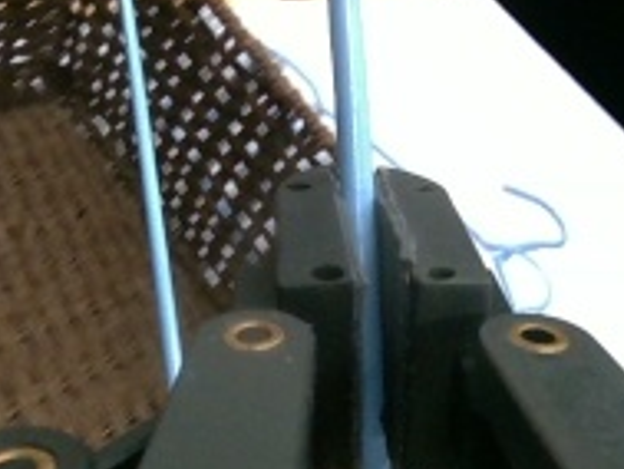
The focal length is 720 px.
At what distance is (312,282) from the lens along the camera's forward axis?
0.086 metres

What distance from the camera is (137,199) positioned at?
359 millimetres

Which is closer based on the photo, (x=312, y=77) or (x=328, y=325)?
(x=328, y=325)

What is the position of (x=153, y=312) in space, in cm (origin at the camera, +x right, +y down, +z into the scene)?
(-7.1, 3.5, 32.0)

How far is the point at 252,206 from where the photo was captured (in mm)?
303

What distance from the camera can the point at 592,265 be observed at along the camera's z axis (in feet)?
1.731

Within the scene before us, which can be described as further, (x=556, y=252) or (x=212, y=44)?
(x=556, y=252)

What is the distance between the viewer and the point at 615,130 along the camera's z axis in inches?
27.64

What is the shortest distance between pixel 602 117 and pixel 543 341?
69.5cm

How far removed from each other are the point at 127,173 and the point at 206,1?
0.107m

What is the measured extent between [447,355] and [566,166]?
0.564 m

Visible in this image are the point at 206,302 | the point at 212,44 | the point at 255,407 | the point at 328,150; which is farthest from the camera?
the point at 206,302

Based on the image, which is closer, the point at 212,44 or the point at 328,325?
the point at 328,325

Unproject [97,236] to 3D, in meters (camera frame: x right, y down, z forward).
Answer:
(-0.099, 0.001, 0.333)

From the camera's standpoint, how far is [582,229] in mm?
556

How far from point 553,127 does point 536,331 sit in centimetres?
60.9

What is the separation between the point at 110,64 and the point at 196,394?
0.307m

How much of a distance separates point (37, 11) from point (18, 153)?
68mm

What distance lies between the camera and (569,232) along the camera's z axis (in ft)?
1.775

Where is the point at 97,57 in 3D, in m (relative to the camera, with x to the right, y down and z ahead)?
(-0.103, -0.084, 0.352)

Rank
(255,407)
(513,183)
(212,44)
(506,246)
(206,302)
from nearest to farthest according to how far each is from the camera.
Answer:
1. (255,407)
2. (212,44)
3. (206,302)
4. (506,246)
5. (513,183)

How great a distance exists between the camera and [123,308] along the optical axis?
1.030 feet

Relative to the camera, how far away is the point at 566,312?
1.557 ft
